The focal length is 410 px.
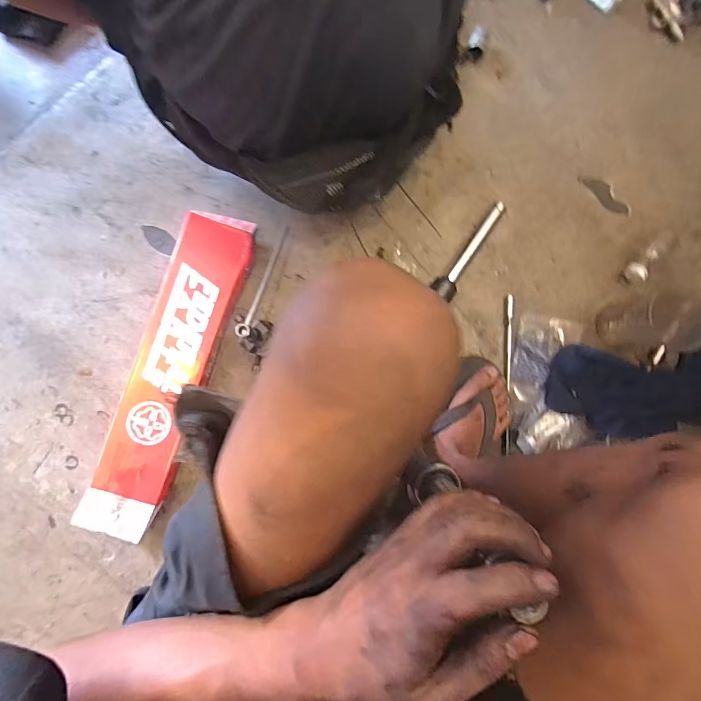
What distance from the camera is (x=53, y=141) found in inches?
25.81

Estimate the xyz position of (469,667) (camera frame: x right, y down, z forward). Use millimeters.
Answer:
(56, 146, 198)

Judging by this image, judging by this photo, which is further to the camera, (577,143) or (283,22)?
(577,143)

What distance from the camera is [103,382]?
666 millimetres

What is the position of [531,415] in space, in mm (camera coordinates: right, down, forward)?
(286, 99, 638)

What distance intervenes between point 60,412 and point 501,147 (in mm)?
838

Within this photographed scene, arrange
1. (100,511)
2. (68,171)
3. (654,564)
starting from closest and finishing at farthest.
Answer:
(654,564) < (100,511) < (68,171)

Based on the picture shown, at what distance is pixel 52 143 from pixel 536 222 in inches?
31.49

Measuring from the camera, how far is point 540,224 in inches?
26.79

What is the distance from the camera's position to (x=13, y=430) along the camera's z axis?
653mm

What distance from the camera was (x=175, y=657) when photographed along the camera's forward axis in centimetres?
26.5

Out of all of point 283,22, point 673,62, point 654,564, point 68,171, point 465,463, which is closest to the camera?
point 654,564

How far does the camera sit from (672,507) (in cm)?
20.5

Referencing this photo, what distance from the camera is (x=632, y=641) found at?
21.6 centimetres

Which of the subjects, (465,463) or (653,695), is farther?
(465,463)

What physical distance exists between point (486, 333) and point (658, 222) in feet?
1.246

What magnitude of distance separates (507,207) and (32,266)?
0.773 meters

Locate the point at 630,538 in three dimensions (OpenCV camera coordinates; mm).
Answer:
(150, 99, 219)

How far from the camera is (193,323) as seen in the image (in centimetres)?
61.2

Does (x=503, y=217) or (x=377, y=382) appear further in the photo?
(x=503, y=217)

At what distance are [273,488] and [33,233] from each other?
666 mm

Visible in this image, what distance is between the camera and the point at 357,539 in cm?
30.1

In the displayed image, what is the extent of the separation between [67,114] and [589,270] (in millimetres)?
900
